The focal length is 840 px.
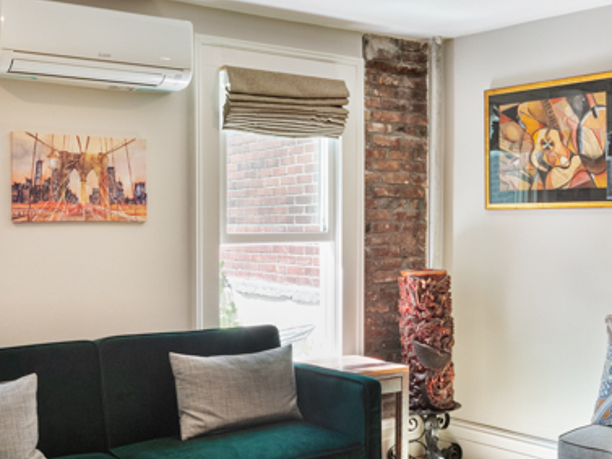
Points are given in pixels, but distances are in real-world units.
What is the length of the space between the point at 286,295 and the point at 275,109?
1039 mm

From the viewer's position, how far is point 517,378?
4611mm

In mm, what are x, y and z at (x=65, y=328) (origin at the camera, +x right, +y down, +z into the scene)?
(-1079, 453, 3768)

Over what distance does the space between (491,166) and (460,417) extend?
1.49 meters

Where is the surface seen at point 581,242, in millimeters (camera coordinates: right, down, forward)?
(1419, 76, 4311)

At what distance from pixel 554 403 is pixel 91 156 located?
8.78ft

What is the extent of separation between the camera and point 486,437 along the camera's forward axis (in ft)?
15.5

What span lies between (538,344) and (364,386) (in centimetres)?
136

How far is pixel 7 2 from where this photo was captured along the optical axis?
11.4 ft

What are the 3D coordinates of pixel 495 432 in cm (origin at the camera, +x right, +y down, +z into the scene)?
(108, 116, 470)

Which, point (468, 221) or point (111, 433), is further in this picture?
point (468, 221)

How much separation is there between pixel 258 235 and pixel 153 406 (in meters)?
1.20

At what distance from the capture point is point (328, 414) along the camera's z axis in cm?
372

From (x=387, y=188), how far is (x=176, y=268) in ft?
4.80

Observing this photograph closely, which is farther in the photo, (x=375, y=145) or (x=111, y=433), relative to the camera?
(x=375, y=145)

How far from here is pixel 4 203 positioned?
3614 mm

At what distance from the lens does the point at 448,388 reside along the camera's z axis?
15.0 feet

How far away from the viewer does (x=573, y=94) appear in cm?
433

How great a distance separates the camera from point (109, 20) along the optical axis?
368cm

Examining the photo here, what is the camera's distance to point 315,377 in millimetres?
3804
